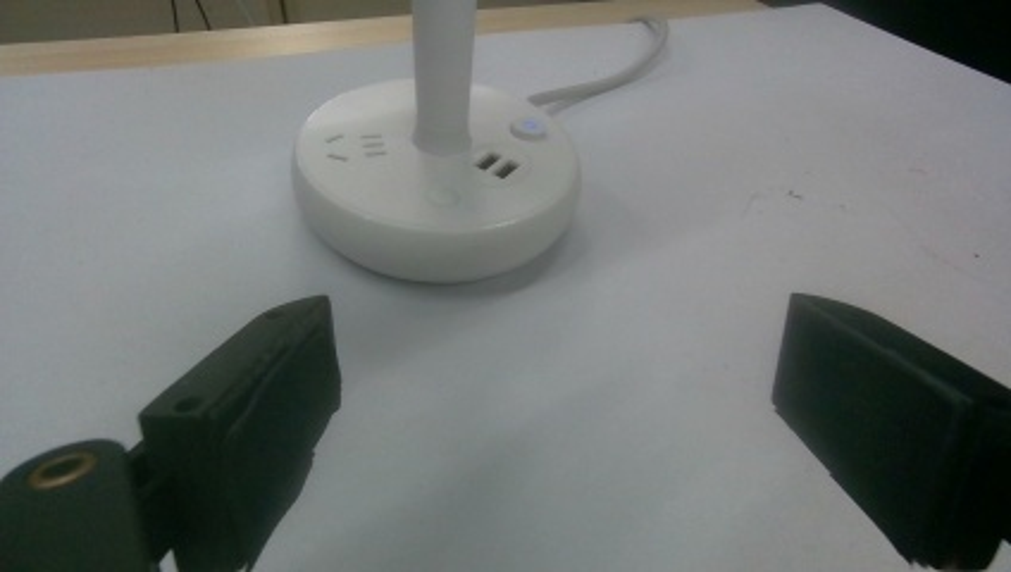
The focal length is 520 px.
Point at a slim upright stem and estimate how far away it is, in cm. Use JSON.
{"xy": [447, 72], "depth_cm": 18.3}
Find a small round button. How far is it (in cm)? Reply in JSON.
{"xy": [525, 132], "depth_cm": 22.0}
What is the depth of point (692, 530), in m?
0.14
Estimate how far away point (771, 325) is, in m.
0.20
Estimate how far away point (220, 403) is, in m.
0.06
